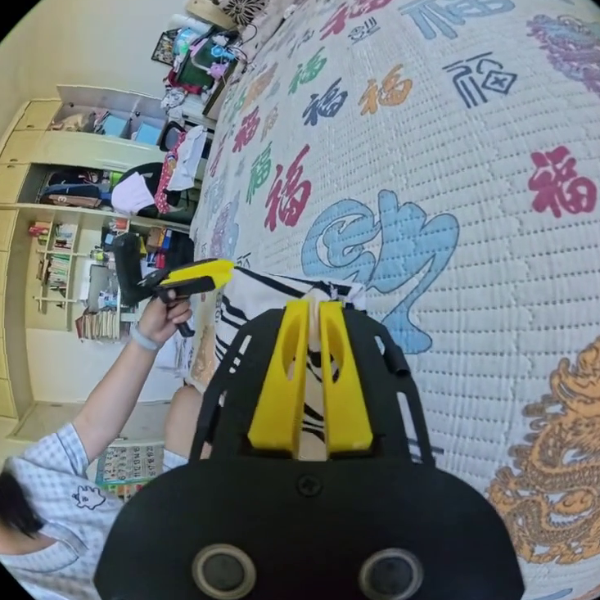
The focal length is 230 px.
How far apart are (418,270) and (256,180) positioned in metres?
0.341

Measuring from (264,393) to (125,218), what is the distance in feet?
8.274

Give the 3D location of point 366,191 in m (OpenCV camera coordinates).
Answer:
(0.055, -0.093, 0.179)

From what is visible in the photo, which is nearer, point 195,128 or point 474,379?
point 474,379

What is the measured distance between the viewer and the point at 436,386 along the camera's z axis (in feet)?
0.403

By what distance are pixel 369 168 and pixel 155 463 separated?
85.54 inches

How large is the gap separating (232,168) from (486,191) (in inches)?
22.21

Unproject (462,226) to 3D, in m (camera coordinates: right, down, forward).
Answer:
(0.099, -0.047, 0.116)

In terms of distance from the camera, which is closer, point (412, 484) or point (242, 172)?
point (412, 484)

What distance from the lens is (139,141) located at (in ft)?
5.777

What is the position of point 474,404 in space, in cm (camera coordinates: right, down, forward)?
(10.2, 6.1, 10.1)

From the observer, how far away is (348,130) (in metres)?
0.197

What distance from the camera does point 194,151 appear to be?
1.141m

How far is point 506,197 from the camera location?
0.092 m

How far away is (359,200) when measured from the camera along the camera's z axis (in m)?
0.184

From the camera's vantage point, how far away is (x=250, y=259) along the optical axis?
355 mm

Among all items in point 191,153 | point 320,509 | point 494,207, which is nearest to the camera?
point 320,509

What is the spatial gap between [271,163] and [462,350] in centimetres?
36.1

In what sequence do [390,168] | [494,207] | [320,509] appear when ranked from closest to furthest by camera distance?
[320,509]
[494,207]
[390,168]

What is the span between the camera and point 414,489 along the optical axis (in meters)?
0.038

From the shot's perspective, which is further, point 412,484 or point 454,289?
point 454,289

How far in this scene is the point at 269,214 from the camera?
0.315 m

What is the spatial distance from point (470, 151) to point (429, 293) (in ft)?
0.339
